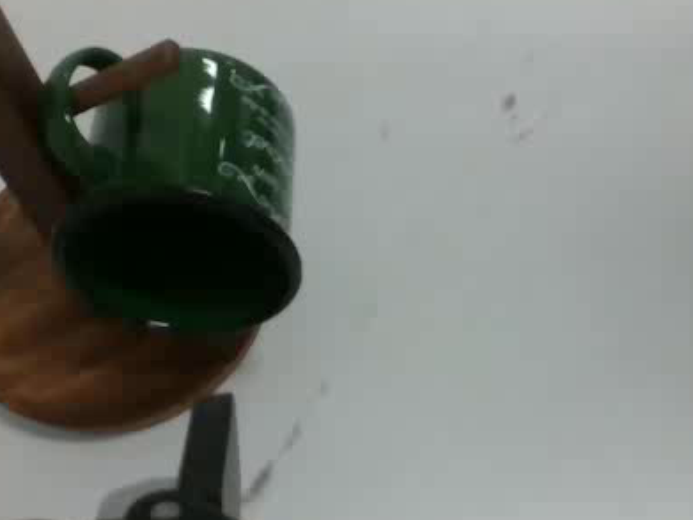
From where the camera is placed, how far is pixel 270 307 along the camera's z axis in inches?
16.15

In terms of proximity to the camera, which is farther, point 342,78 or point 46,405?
point 342,78

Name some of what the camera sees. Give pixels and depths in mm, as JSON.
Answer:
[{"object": "low peg", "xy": [123, 73], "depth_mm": 349}]

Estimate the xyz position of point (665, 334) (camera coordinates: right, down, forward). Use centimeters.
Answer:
(13.6, 3.2, 46.8)

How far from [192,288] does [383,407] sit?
0.317 ft

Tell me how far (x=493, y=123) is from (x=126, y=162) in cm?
21.8

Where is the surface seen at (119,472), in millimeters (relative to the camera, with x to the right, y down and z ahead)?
(-95, 90, 445)

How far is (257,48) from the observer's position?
1.821 ft

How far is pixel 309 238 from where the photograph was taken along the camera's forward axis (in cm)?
49.9

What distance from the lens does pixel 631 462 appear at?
442 mm

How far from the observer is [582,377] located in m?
0.460

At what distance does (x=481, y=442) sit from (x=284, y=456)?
8.2 cm

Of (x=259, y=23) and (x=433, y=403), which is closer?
(x=433, y=403)

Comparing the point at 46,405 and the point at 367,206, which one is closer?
the point at 46,405

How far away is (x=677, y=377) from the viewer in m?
0.459

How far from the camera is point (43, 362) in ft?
1.531

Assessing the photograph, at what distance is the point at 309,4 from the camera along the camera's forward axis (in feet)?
1.862

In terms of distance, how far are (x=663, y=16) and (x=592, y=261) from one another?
14.6 cm
